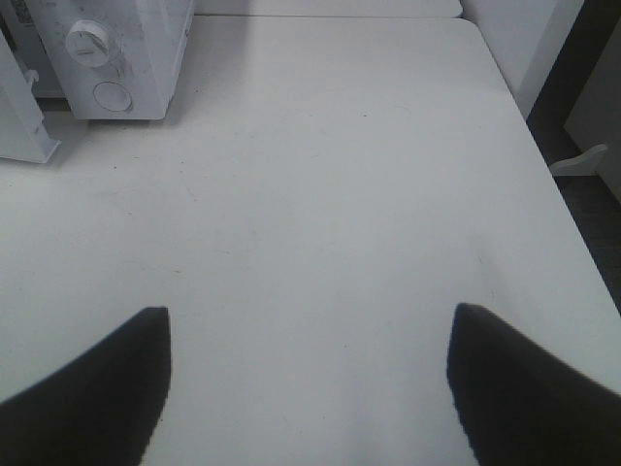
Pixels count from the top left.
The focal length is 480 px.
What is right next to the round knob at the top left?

A flat circle outline is just below the knob, on the same grey panel.

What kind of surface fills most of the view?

A plain, smooth, pale grey-white surface

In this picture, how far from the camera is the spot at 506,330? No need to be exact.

0.10 metres

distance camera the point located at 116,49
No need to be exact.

0.44 metres

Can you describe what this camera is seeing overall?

The view is mostly an empty, pale grey-white flat surface. A grey boxy object with a round knob stands at the top left, and a darker area lies beyond the right edge of the surface. Two dark, blurry gripper fingers reach in from the bottom corners.

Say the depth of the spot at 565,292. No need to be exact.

0.41 metres

